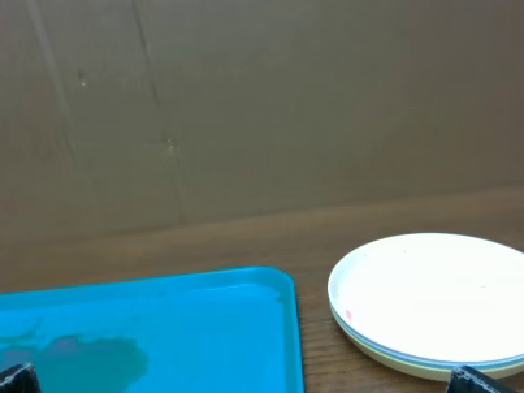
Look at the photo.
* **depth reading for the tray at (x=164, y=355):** 383 mm
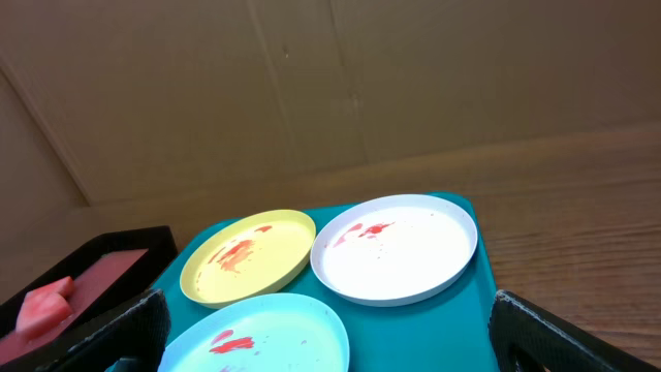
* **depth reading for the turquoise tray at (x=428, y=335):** 282 mm
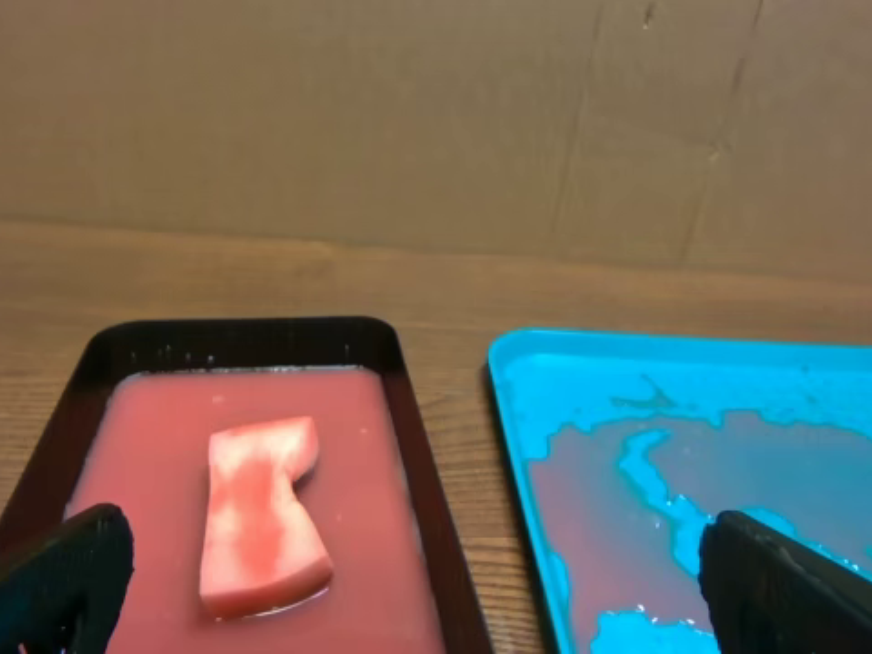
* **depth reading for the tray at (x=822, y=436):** 391 mm
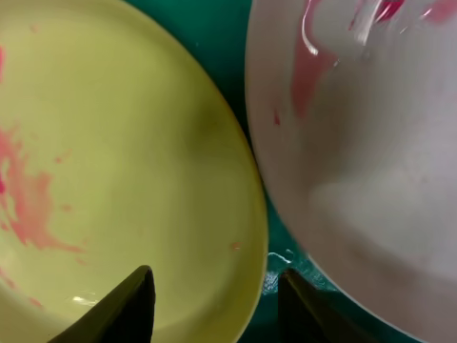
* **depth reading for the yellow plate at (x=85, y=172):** 143 mm
